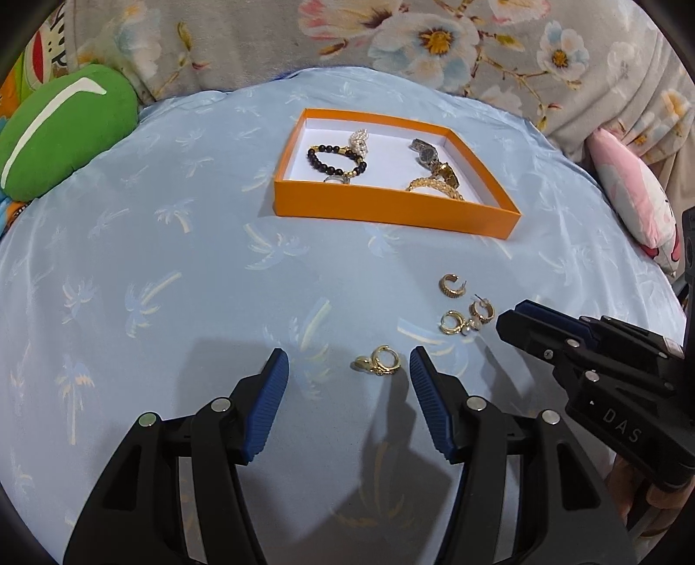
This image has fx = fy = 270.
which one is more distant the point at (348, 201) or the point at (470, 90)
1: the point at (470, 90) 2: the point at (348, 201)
1
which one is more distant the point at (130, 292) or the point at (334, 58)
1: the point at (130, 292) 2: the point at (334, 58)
2
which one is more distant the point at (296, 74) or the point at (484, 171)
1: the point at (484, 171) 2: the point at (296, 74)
2
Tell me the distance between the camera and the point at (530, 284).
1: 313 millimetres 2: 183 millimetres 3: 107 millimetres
2
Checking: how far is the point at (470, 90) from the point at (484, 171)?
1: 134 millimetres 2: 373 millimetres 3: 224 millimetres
2
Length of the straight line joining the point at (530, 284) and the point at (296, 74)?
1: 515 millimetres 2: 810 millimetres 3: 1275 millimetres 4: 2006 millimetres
1
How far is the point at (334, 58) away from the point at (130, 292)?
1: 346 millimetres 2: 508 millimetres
2
